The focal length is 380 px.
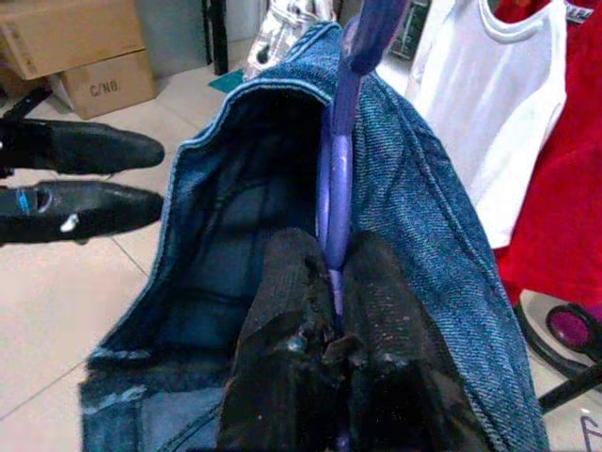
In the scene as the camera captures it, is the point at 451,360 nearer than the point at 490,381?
Yes

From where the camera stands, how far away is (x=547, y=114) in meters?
0.335

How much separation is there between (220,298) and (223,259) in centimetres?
1.6

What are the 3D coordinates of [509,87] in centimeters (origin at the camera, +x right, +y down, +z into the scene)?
(23.0, -14.7, 41.1)

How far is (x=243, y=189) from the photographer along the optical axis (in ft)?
0.474

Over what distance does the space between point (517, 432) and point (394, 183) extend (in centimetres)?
6.3

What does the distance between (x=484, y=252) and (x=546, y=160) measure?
1.064ft

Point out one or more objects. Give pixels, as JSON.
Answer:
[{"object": "purple plastic hanger", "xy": [340, 169]}]

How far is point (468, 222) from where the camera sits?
10.4 centimetres

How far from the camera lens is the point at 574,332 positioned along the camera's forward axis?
0.975 metres

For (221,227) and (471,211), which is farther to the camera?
(221,227)

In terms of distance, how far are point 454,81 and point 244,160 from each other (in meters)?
0.461

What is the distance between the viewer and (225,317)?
0.515 ft

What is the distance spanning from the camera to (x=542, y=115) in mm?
339

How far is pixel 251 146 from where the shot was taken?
0.129m

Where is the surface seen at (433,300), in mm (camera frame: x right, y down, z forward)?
(34, 20, 97)

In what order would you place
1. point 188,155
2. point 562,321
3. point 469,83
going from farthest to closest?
point 562,321
point 469,83
point 188,155

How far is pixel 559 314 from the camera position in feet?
3.307
